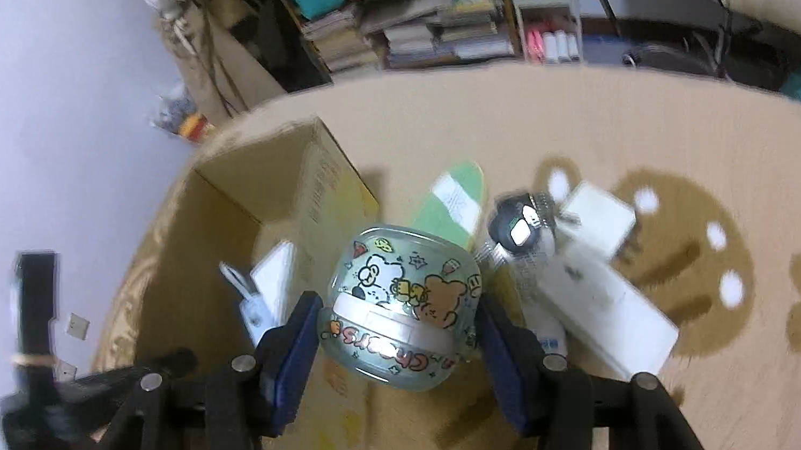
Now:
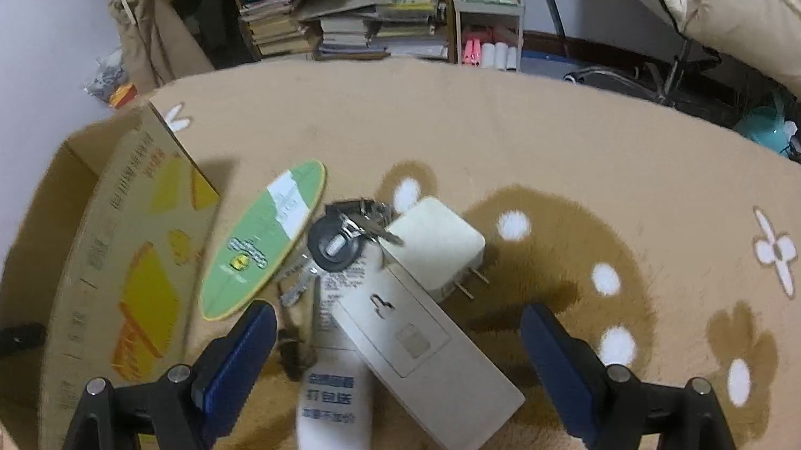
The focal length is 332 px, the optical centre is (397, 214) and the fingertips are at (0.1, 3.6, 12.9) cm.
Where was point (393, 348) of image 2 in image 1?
[588, 307]
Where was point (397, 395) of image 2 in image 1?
[595, 344]
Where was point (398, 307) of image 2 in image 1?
[584, 275]
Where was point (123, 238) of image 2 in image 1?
[322, 249]
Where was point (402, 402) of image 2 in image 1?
[600, 348]
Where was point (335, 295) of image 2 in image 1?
[529, 274]
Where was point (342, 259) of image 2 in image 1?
[528, 244]
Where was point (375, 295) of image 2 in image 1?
[567, 268]
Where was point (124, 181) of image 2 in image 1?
[316, 194]
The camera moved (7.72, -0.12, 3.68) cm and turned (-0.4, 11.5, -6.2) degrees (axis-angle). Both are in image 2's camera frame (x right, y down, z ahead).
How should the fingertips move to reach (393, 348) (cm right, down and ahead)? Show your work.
Same point in image 1: (588, 307)
Lens distortion: too large to triangulate
Depth by eye ≈ 15.9 cm
Right of the camera ≈ -0.2 cm
Down from the camera ≈ 6.8 cm
Offset = (right, down, depth) − fingertips = (-0.2, 6.8, 15.9) − (0.1, 3.6, 12.9) = (-0.3, 3.2, 3.0) cm
Would closing now pinch that exact spot? no
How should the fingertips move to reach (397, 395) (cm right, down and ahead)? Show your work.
Same point in image 1: (595, 344)
Lens distortion: too large to triangulate
Depth by eye ≈ 14.7 cm
Right of the camera ≈ 0.0 cm
Down from the camera ≈ 9.0 cm
Offset = (right, down, depth) − fingertips = (0.0, 9.0, 14.7) − (0.1, 3.6, 12.9) = (-0.1, 5.4, 1.8) cm
Would closing now pinch that exact spot? no
